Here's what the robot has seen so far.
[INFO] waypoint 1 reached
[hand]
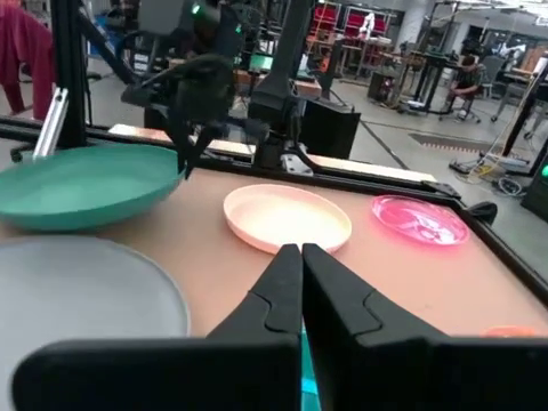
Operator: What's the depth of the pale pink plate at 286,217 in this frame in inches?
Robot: 22.2 in
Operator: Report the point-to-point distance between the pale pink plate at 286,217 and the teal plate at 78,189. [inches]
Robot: 11.9 in
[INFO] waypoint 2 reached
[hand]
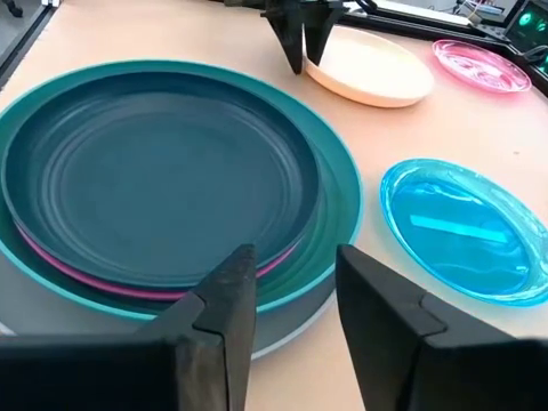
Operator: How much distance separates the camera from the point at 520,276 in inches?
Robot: 11.8 in
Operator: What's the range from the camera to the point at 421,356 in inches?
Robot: 2.4 in
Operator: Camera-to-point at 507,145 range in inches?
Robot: 18.0 in
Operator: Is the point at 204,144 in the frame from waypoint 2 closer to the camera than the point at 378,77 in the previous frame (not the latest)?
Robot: Yes
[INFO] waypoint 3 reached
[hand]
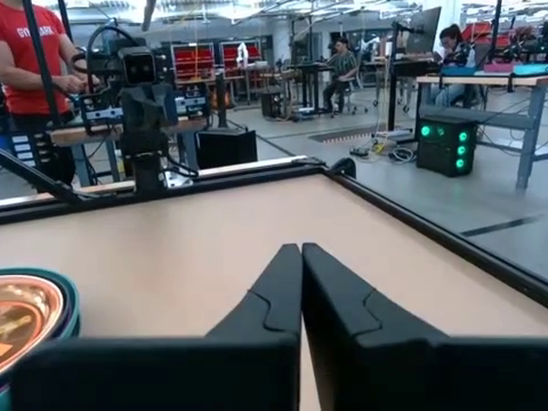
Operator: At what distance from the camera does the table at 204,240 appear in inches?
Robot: 21.4 in
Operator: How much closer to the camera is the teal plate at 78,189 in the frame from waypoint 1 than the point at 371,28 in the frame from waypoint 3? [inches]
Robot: 172.7 in
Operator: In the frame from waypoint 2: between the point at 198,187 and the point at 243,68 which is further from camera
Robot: The point at 243,68
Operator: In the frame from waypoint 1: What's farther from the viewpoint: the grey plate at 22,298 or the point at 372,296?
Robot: The grey plate at 22,298
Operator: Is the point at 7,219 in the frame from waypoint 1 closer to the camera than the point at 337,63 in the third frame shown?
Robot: Yes
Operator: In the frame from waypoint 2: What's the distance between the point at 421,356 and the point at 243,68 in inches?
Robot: 16.9 in
